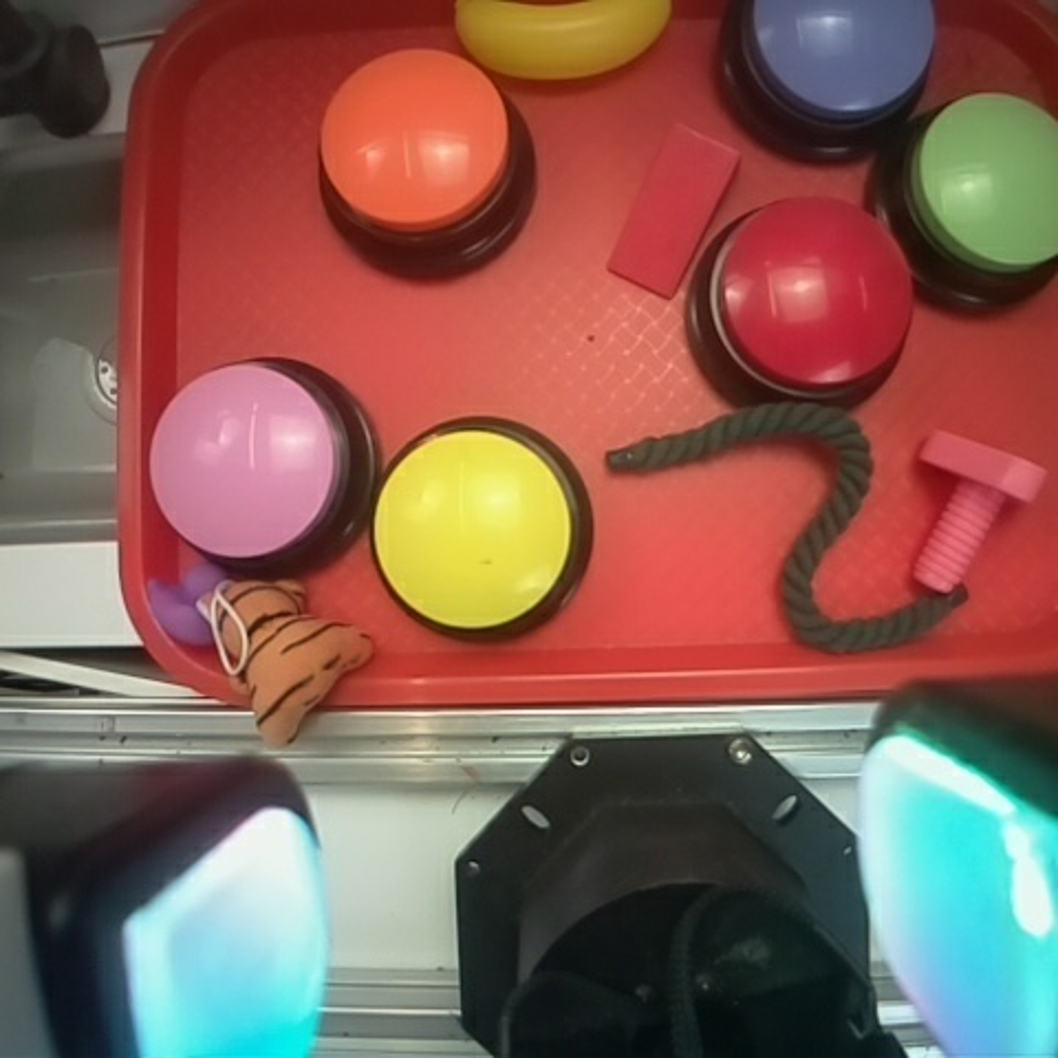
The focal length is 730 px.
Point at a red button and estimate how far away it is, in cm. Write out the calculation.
Pixel: (814, 287)
Endpoints: (715, 296), (911, 296)
Size in pixels = 911 - 715 = 196 px
True size ~ 7.5 cm
Depth = focal length * true size / size in pixels = 730 * 7.5 / 196 = 27.9 cm
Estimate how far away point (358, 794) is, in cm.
28.8
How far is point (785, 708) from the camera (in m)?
0.288
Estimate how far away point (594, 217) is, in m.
0.297
